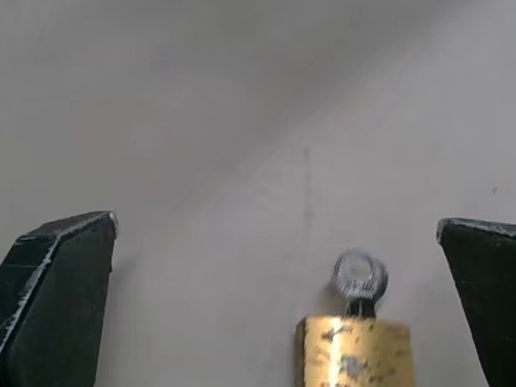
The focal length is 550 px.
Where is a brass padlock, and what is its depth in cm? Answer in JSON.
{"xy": [358, 368], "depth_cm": 10.2}
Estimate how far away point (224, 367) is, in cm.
10.6
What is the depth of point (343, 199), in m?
0.13
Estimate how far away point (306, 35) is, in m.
0.16
